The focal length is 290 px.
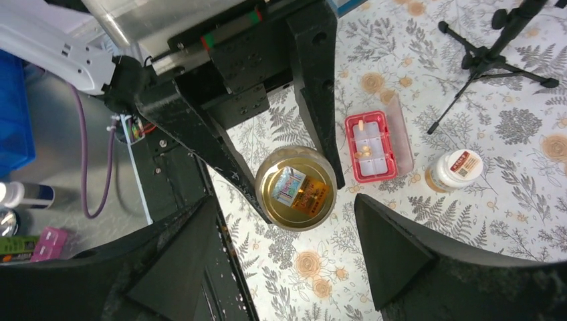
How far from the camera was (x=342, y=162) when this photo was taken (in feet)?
1.604

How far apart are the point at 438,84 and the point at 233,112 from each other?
0.413m

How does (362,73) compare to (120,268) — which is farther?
(362,73)

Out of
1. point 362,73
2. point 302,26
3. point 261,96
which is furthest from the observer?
point 362,73

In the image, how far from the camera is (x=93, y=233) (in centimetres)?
56.6

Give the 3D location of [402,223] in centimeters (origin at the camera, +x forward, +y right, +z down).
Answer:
(10.1, 4.1, 2.1)

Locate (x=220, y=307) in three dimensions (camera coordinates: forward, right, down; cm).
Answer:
(48.3, -11.1, 24.2)

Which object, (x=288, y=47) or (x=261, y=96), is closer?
(x=288, y=47)

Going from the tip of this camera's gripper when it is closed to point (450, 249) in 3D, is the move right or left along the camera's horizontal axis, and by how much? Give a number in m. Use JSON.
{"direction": "right", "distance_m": 0.045}

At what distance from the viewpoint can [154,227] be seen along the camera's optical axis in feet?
0.324

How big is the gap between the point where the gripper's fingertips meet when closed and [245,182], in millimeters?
44

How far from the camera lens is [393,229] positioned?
9.6 centimetres

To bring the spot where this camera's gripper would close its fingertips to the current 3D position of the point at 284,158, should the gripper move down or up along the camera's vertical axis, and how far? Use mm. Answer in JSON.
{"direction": "up", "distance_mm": 21}

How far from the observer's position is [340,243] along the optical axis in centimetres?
46.3

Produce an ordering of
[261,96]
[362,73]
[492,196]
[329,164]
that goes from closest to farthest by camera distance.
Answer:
1. [329,164]
2. [261,96]
3. [492,196]
4. [362,73]

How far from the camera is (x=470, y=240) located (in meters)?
0.423

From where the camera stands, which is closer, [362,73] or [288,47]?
[288,47]

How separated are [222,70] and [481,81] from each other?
1.574 ft

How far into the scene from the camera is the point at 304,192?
14.7 cm

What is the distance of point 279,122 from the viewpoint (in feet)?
1.732

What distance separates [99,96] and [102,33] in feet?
1.036

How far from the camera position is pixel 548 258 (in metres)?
0.398

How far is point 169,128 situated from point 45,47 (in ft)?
1.191

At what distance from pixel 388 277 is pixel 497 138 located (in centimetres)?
45.6

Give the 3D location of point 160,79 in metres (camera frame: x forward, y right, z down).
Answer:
(0.140, -0.061, -0.041)

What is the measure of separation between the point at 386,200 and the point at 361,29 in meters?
0.316

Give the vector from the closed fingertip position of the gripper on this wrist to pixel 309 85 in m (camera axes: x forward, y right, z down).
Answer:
(0.010, 0.013, -0.061)
